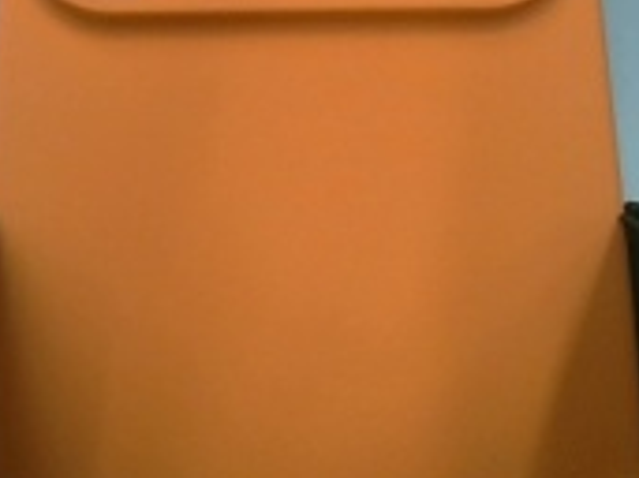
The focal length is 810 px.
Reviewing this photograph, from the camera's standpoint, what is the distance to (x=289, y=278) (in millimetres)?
85

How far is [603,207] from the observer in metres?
0.09

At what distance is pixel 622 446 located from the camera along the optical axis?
0.09 m

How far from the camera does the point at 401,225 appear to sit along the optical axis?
3.43 inches

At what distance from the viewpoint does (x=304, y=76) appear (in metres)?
0.09

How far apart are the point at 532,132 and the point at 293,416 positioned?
40mm

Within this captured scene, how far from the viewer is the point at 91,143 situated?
0.08 meters

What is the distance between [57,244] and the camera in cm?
8.3

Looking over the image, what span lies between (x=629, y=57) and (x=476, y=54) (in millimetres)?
148

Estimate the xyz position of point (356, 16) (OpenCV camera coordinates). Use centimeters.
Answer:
(0.4, -2.4, 8.9)

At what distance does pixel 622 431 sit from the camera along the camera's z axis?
87 millimetres

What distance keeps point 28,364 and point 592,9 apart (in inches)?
2.83

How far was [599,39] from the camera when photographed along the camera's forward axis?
0.09 m

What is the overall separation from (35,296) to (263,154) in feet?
0.09

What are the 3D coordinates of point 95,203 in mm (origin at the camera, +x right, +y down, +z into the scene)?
(-24, -4, 83)

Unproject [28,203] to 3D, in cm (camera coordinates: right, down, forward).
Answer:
(-3.1, -0.4, 8.3)

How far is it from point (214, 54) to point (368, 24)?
0.056ft
